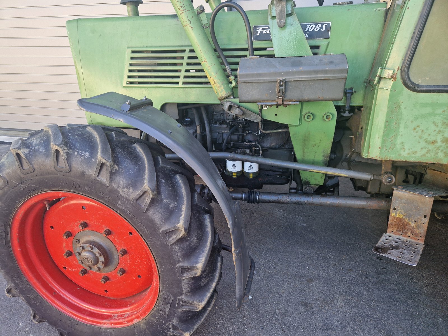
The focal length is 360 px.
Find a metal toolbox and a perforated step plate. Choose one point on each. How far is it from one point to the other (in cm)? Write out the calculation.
Metal toolbox: at (291, 79), depth ~ 158.3 cm
Perforated step plate: at (399, 248), depth ~ 178.6 cm
Difference in the image plane ~ 97.2 cm
Depth difference = 178.6 - 158.3 = 20.3 cm
Total distance = sqrt(difference in the image plane**2 + depth difference**2) = sqrt(97.2**2 + 20.3**2) = 99.3 cm
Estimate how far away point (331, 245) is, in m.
2.478
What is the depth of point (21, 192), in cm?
151.4
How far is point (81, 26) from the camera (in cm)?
201.4
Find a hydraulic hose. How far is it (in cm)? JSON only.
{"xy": [214, 36], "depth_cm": 177.0}
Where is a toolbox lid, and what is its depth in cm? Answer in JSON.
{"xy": [292, 68], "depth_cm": 157.2}
